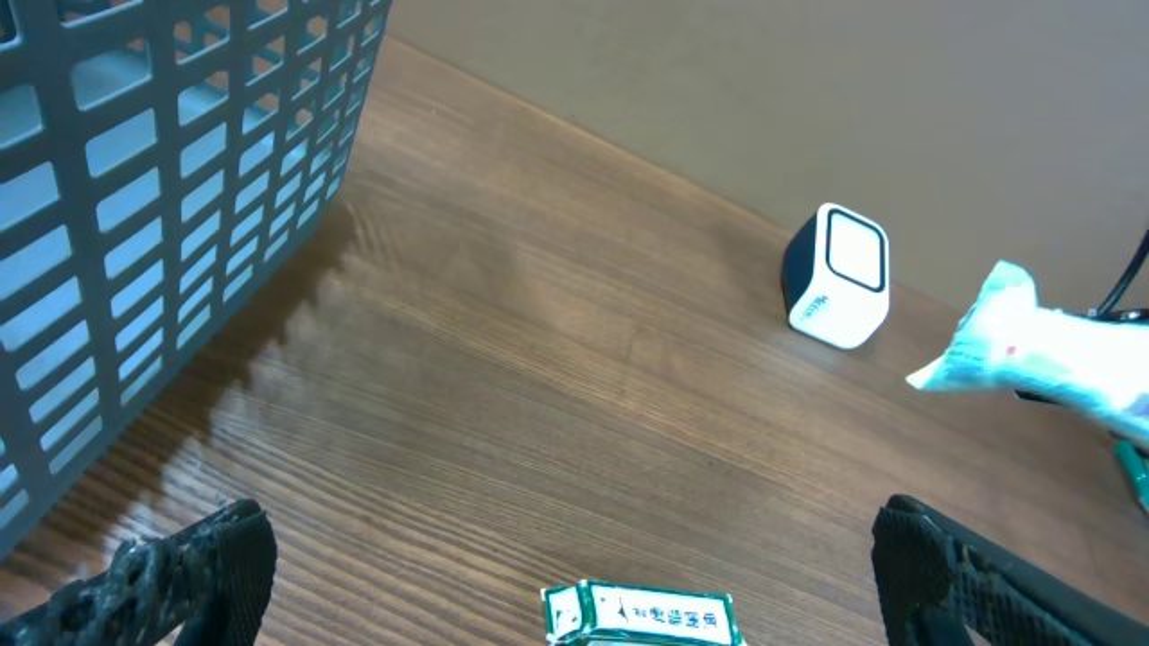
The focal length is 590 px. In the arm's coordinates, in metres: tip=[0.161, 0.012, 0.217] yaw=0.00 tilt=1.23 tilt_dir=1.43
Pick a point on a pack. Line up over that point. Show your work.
Pack: at (1042, 350)
Going straight down, the gripper lands: below the picture
Offset right in the picture ≈ 0.259 m
Offset up in the picture ≈ 0.143 m
Picture right, in the arm's axes = (cos(yaw), sin(yaw)) = (cos(0.00), sin(0.00)) = (1.000, 0.000)
Picture up, in the arm's axes = (-sin(yaw), cos(yaw)) = (0.000, 1.000)
Move = offset right · picture right + offset up · picture up = 0.259 · (1.000, 0.000) + 0.143 · (0.000, 1.000) = (0.259, 0.143) m
Target = tip + move = (0.161, 0.012) + (0.259, 0.143) = (0.420, 0.155) m
Distance to move = √(0.259² + 0.143²) = 0.296 m
Lined up before the move (within 0.02 m)? 0.296 ≥ 0.02, so no
